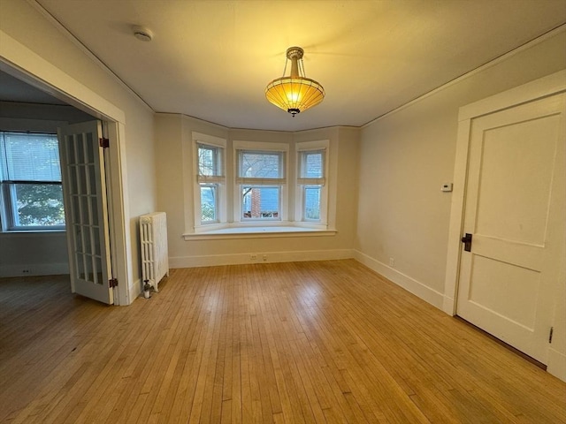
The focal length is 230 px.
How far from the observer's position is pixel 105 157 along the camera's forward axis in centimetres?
246

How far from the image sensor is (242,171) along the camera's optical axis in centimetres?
458

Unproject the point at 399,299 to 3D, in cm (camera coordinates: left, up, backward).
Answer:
(-145, -108, -287)

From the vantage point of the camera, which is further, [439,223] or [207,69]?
[439,223]

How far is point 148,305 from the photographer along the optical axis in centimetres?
267

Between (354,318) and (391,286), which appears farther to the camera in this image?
(391,286)

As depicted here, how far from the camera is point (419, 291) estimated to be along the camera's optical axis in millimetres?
2908

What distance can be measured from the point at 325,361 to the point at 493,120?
255cm

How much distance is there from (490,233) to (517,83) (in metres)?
1.28

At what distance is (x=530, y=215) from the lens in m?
1.85

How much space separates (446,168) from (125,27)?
319 centimetres

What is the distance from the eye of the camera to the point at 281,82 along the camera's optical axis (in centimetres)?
176

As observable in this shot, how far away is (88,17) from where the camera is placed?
1580mm

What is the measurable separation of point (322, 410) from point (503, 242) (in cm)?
204

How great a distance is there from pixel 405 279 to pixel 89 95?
403 cm

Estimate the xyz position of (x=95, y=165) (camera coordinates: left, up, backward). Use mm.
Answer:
(2012, 497, -2467)

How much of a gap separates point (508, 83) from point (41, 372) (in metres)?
4.33

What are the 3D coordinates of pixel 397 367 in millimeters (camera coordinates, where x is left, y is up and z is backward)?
(-874, -1191, -1759)

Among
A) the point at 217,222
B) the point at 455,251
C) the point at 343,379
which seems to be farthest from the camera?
the point at 217,222

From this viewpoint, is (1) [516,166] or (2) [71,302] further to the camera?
(2) [71,302]

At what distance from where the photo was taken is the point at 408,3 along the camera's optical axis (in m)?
1.43

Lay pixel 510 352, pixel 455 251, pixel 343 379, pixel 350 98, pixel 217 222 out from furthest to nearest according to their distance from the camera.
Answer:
pixel 217 222 > pixel 350 98 > pixel 455 251 > pixel 510 352 > pixel 343 379

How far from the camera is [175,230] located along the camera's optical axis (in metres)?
3.81
